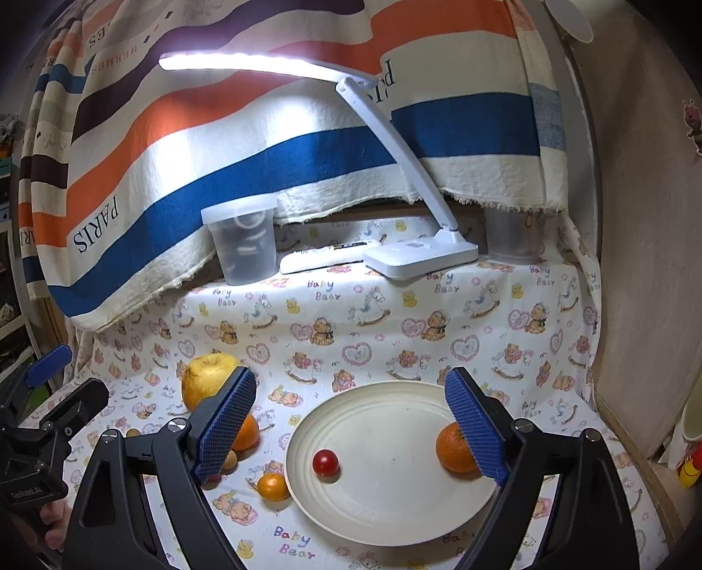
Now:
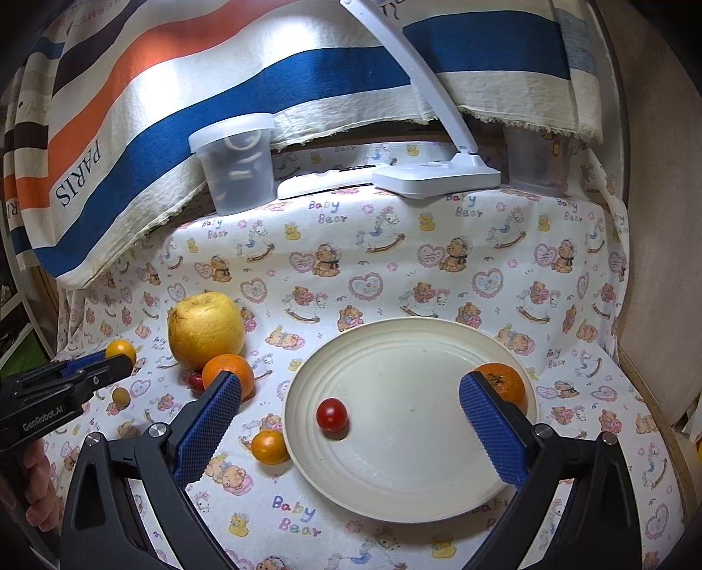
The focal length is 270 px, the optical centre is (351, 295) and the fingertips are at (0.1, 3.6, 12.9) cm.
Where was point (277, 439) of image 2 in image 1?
[280, 480]
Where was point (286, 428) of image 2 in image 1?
[287, 471]
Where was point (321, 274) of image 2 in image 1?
[318, 342]
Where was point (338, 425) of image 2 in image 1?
[330, 471]
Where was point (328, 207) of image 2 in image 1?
[324, 286]
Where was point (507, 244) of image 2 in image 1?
[482, 313]
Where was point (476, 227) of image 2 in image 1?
[454, 301]
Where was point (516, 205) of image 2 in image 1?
[490, 278]
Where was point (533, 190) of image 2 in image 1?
[508, 261]
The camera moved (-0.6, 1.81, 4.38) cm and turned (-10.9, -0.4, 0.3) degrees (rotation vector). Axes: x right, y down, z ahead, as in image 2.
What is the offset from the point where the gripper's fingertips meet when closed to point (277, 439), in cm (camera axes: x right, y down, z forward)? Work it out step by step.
Same point in image 1: (280, 480)
Lens distortion: too large to triangulate
Estimated depth ≈ 16.6 cm
Right of the camera ≈ -5.2 cm
Down from the camera ≈ 10.2 cm
From the fingertips = (right, down, depth) − fingertips = (-5.2, 10.2, 16.6) − (0.1, 3.6, 12.9) = (-5.3, 6.6, 3.7) cm
Is that point where the fingertips would close? no
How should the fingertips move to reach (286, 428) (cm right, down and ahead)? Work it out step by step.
Same point in image 1: (287, 471)
Lens distortion: too large to triangulate
Estimated depth ≈ 17.0 cm
Right of the camera ≈ -4.5 cm
Down from the camera ≈ 9.3 cm
From the fingertips = (right, down, depth) − fingertips = (-4.5, 9.3, 17.0) − (0.1, 3.6, 12.9) = (-4.6, 5.7, 4.1) cm
Is that point where the fingertips would close? no
